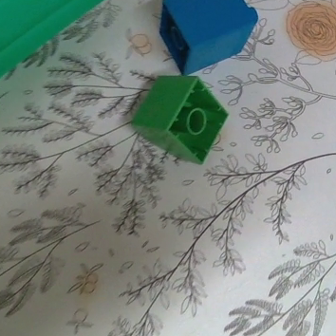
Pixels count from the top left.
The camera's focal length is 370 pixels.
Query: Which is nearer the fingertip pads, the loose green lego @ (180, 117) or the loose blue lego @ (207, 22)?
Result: the loose green lego
